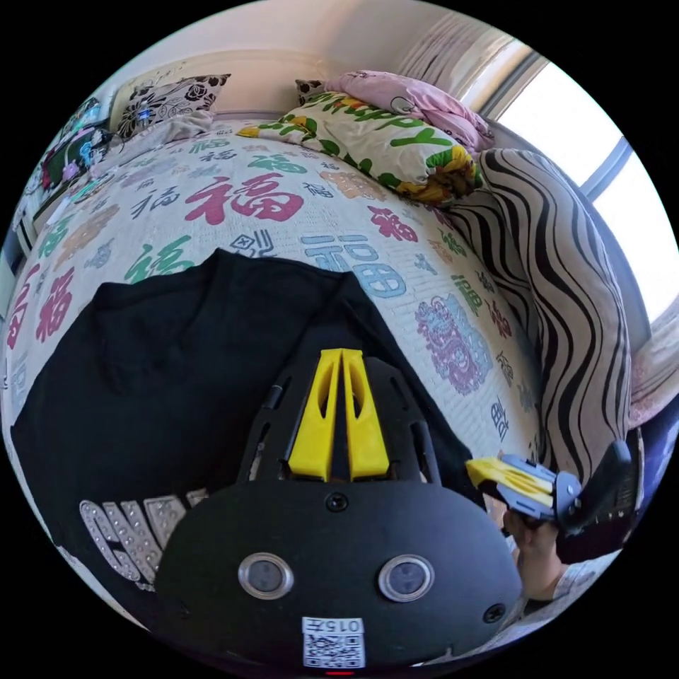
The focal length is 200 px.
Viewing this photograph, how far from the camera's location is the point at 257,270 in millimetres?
238

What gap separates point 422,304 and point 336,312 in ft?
0.641

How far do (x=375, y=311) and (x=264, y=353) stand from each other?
6.78 inches

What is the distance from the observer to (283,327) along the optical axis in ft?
0.748

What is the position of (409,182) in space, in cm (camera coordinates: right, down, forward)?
(24.5, -59.3, 55.4)

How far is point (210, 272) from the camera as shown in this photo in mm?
216

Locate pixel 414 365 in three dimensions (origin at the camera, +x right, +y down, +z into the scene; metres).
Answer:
(0.111, 0.030, 0.292)

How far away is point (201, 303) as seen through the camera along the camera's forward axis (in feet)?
0.654

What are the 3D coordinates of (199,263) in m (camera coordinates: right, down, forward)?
(-0.205, -0.118, 0.227)

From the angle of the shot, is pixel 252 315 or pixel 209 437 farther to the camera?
pixel 252 315

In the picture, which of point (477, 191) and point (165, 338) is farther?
point (477, 191)

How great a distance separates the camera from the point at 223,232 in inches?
10.47

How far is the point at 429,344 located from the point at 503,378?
27.3cm

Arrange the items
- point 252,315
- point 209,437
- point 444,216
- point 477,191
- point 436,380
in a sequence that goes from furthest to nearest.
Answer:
point 444,216 > point 477,191 > point 436,380 > point 252,315 > point 209,437

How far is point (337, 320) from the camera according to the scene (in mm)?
263

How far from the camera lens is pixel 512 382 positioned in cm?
40.9

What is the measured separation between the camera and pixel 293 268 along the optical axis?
0.266 metres

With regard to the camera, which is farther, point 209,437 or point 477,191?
point 477,191

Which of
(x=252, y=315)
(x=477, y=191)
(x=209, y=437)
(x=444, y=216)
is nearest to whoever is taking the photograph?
(x=209, y=437)

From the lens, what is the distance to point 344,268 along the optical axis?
0.321 meters

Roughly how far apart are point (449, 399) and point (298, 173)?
67.9cm

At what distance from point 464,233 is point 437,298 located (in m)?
0.574

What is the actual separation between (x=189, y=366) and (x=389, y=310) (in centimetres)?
29.1
